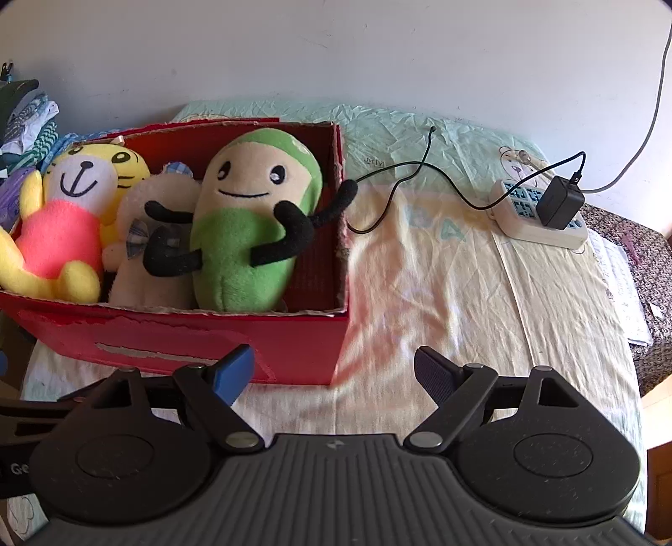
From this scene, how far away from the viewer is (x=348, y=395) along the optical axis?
255 millimetres

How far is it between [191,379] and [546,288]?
1.341ft

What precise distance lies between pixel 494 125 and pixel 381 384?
60.1 cm

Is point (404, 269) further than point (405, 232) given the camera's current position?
No

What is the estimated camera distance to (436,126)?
54.2 cm

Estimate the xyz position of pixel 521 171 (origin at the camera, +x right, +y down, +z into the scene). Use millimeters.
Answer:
(344, -188, 491)

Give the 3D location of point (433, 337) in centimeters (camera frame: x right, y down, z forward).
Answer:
(9.5, 6.4, 29.4)

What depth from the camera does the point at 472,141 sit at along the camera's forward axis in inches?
20.81

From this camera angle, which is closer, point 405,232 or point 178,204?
point 178,204

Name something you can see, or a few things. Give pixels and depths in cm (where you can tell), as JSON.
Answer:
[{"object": "checked bow", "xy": [136, 240], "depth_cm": 18.1}, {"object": "red cardboard box", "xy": [294, 345], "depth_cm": 17.8}, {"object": "thin black cable", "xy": [402, 180]}, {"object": "pink belly", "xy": [59, 227]}, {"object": "black adapter", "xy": [546, 210], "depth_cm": 35.2}]

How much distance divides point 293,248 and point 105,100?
2.448 feet

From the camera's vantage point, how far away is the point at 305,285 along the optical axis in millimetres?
212

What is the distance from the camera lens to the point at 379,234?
36.4 centimetres

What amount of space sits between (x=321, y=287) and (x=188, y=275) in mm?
90

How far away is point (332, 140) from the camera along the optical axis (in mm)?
250

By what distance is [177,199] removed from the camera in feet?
0.62

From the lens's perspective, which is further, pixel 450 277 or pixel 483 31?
pixel 483 31

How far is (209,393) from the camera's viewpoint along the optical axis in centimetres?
7.4
